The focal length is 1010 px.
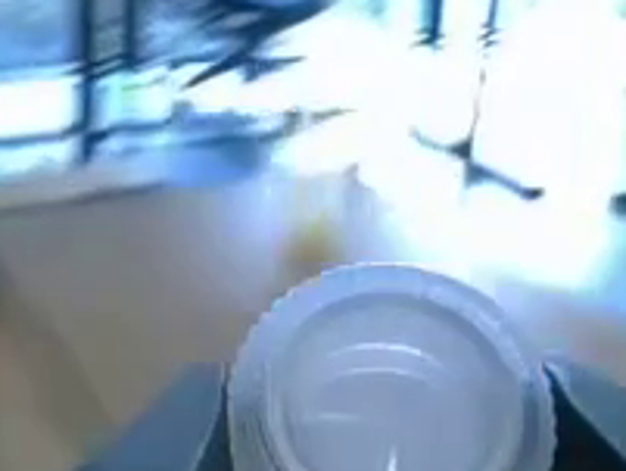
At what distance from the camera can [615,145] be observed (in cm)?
365.4

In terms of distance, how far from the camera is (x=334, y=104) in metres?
3.73

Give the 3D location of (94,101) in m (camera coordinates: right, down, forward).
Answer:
(-0.655, -0.402, 3.009)

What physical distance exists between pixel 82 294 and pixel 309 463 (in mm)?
559

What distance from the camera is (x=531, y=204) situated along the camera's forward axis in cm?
307.9

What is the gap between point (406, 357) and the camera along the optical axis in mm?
99

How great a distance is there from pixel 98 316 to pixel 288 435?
53.6cm

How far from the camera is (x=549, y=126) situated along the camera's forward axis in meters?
3.77

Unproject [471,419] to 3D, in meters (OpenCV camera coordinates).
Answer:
(0.015, 0.017, 0.096)

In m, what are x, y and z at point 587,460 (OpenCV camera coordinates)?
(0.023, 0.019, 0.085)

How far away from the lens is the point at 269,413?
3.77 inches

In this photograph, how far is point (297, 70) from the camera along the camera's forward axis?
12.187 ft

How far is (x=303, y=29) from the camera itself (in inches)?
144.83

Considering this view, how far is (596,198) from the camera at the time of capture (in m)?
3.17
